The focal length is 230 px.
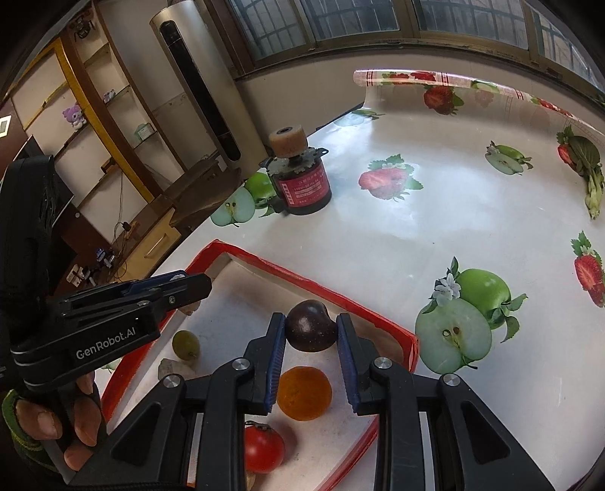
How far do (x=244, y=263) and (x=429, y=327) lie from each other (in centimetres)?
17.1

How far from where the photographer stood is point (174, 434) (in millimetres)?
46

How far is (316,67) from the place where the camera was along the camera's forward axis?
1.047 metres

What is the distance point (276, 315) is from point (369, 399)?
0.067 meters

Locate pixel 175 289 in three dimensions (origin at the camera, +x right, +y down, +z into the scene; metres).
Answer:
(-0.087, 0.019, 0.134)

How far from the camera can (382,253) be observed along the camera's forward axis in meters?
0.191

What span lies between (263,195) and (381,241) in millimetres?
158

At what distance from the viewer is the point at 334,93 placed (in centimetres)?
115.1

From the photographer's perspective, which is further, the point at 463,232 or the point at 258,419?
the point at 463,232

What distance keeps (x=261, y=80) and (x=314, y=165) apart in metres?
1.727

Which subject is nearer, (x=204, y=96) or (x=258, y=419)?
(x=258, y=419)

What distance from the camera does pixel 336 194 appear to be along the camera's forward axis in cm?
25.6

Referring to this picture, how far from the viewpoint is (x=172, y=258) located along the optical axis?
0.243 meters

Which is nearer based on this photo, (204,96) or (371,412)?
(371,412)

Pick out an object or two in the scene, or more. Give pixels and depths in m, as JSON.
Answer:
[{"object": "green grape", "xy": [185, 344], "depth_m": 0.166}, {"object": "orange fruit", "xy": [304, 393], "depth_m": 0.116}, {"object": "red tomato", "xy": [264, 450], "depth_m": 0.101}, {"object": "dark purple plum", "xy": [311, 331], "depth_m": 0.110}]

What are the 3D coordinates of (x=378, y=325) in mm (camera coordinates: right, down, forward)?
(44, 41, 137)

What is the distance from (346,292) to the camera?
18.2 centimetres

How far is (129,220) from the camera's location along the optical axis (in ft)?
5.020
